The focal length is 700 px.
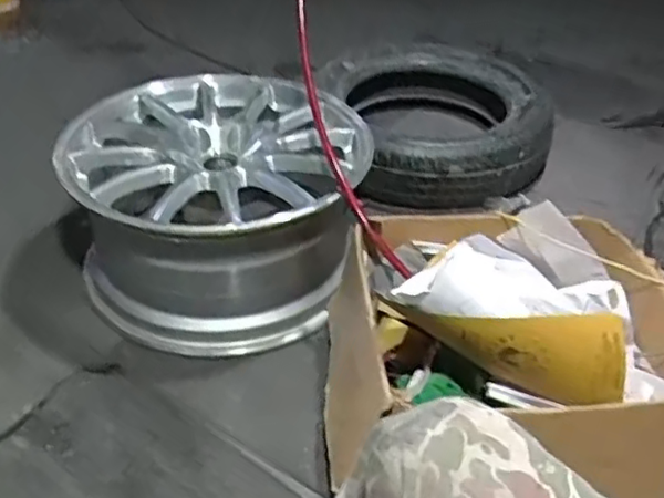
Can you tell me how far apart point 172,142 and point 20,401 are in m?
0.460

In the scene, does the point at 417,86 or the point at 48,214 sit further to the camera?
the point at 48,214

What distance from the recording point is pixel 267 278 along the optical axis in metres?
1.111

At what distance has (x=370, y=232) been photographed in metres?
0.962

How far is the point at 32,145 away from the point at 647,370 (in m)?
1.893

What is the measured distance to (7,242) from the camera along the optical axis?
200.2cm

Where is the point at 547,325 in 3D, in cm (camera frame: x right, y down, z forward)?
(22.6, 8.1, 73.1)

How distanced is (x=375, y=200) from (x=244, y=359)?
445 mm

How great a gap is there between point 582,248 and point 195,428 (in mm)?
577

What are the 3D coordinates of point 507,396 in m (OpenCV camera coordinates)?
(0.199, 0.167, 0.788)

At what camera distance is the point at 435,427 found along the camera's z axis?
17.13 inches

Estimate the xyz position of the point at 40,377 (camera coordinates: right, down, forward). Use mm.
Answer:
(-421, 186, 1004)

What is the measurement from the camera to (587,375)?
746 millimetres

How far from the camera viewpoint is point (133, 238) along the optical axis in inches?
40.51

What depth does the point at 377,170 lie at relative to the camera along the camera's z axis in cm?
131.3

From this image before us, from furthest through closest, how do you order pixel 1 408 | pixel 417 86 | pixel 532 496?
1. pixel 417 86
2. pixel 1 408
3. pixel 532 496

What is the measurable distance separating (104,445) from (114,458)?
2.5 centimetres

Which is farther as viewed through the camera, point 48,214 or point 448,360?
point 48,214

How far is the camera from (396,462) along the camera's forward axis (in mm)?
426

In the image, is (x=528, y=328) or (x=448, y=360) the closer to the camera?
(x=528, y=328)

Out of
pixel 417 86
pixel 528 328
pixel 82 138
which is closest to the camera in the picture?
pixel 528 328

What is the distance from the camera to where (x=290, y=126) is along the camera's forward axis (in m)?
1.227

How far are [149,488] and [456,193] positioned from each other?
2.558 ft
